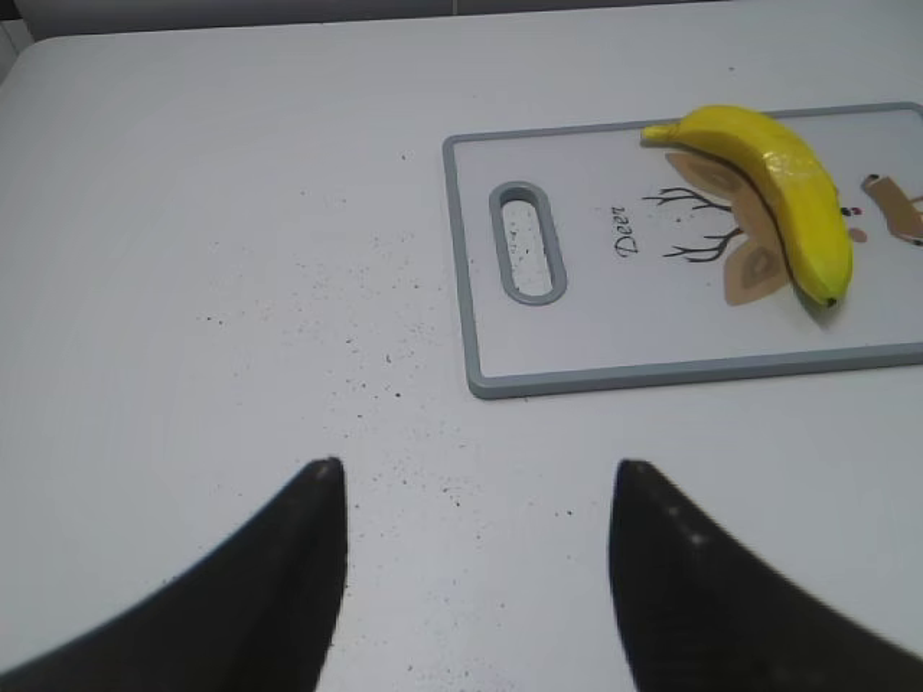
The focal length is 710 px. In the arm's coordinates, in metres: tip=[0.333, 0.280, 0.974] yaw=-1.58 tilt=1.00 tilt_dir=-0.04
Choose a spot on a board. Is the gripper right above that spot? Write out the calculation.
Board: at (577, 378)
Where the gripper would land: below the image
Error right in the image ~ 0.067 m
Error up in the image ~ 0.166 m
Image right, in the arm's axes = (cos(yaw), sin(yaw)) = (cos(-1.58), sin(-1.58)) = (-0.009, -1.000)
Image up, in the arm's axes = (-sin(yaw), cos(yaw)) = (1.000, -0.009)
Move = error right * image right + error up * image up = 0.067 * (-0.009, -1.000) + 0.166 * (1.000, -0.009) = (0.165, -0.068) m
Target = tip + move = (0.333, 0.280) + (0.165, -0.068) = (0.498, 0.212) m
Distance to move = sqrt(0.165**2 + (-0.068)**2) = 0.178 m
Lined up (within 0.02 m)? 0.178 >= 0.02, so no
